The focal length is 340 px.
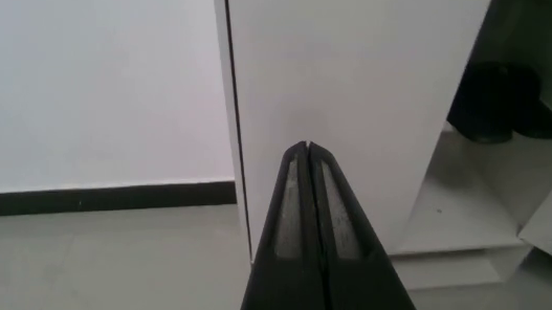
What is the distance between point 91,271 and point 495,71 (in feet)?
2.813

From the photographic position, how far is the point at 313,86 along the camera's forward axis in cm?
36.1

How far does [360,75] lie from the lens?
0.359 m

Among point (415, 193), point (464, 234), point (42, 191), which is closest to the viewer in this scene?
point (415, 193)

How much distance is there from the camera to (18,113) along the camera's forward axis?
0.672m

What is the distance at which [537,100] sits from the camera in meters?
0.521

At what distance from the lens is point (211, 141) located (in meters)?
0.742

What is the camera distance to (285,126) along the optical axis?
15.26 inches

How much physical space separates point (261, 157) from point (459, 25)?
247 millimetres

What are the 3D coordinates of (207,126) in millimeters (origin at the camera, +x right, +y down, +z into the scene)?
(-141, -59, 717)

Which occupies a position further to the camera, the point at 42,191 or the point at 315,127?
the point at 42,191

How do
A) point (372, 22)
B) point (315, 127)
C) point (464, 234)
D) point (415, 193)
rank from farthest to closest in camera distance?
point (464, 234)
point (415, 193)
point (315, 127)
point (372, 22)

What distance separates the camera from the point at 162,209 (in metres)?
0.836

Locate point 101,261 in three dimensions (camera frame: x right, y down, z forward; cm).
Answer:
(-37.9, 23.1, 73.6)

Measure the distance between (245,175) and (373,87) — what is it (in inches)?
7.11

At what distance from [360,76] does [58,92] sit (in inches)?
22.77

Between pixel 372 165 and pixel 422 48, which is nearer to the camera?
pixel 422 48

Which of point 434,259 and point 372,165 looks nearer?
point 372,165

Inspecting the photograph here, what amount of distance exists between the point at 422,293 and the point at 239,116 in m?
0.557

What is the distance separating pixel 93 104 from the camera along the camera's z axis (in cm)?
66.9

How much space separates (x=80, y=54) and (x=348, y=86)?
49.7 cm

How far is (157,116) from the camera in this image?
2.283 ft

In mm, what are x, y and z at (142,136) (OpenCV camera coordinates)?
(-278, -38, 722)
